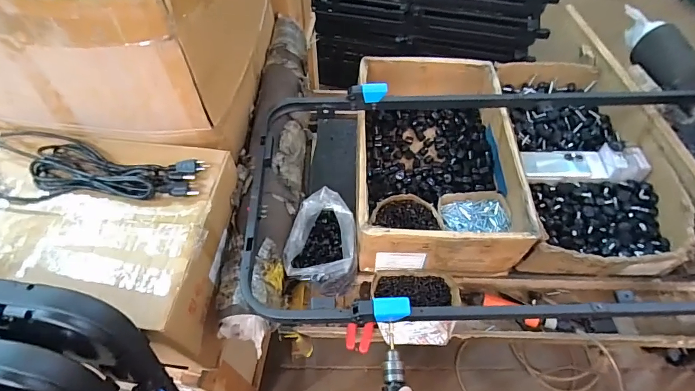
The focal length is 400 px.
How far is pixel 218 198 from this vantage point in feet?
2.333

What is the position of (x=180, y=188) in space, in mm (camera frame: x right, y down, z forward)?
(-287, -11, 682)

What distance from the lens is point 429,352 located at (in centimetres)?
142.0

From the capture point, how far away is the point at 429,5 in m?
1.614

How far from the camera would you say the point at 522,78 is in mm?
1130

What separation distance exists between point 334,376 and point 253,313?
87.1 centimetres

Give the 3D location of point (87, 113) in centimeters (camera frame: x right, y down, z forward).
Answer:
(-47.0, -14.7, 71.8)

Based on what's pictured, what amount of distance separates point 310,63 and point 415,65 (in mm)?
650

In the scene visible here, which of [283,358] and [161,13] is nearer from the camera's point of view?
[161,13]

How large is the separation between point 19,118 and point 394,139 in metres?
0.824

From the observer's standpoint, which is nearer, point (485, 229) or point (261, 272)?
point (261, 272)

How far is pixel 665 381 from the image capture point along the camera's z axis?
1393mm

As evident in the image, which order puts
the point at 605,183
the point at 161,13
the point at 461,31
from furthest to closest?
1. the point at 461,31
2. the point at 605,183
3. the point at 161,13

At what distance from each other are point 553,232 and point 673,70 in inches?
23.64

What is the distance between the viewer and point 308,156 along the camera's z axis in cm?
115.0

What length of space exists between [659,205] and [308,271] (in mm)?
806

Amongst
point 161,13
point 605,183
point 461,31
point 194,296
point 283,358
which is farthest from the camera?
point 461,31

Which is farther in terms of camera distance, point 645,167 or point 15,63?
point 645,167

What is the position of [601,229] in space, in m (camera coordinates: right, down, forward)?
(0.573, 0.077, 0.899)

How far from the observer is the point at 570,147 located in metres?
1.024

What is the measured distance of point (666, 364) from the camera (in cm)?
137.3

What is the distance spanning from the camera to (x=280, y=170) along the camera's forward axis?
81.5 cm

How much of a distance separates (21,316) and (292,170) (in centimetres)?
50.1
